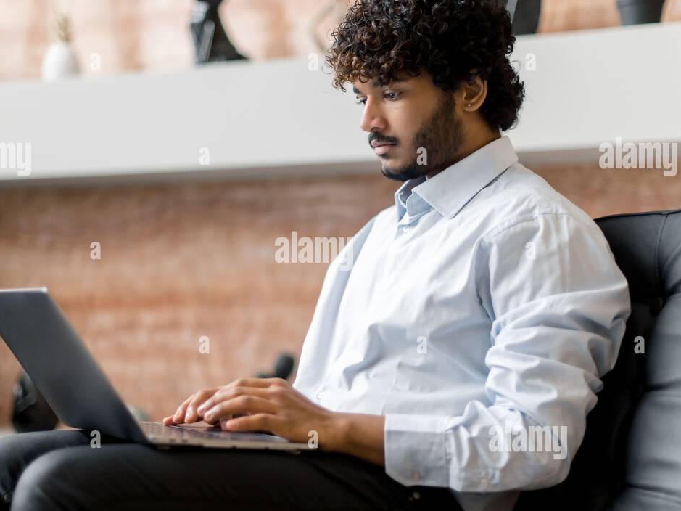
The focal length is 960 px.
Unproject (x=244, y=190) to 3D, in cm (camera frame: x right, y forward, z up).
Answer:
(-30, 299, 20)

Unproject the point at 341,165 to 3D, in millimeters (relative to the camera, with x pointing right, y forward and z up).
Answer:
(2, 2641, 245)

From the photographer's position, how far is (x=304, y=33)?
2911 mm

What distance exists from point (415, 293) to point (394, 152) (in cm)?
26

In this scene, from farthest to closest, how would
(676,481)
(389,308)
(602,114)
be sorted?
(602,114) → (389,308) → (676,481)

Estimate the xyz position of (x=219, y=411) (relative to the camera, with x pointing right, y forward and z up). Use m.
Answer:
(-0.15, 1.19, -0.20)

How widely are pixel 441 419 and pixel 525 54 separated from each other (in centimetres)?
144

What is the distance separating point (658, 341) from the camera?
4.05 feet

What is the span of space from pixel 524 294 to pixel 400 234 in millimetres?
350

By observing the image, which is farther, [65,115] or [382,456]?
[65,115]

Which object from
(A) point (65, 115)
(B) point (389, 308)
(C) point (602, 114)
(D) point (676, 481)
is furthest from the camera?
(A) point (65, 115)

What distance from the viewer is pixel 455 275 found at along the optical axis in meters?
1.29

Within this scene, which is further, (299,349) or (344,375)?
(299,349)

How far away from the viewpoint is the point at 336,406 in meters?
1.35

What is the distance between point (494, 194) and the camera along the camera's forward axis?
4.49ft

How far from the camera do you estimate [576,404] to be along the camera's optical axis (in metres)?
1.13

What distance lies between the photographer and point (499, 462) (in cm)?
113

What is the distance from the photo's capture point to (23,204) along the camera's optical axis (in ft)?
10.5

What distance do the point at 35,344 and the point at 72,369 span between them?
2.8 inches

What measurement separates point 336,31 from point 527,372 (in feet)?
2.34

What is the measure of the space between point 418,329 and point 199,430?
32 cm

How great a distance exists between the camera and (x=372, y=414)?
1276 mm

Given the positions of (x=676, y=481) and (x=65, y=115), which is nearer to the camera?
(x=676, y=481)
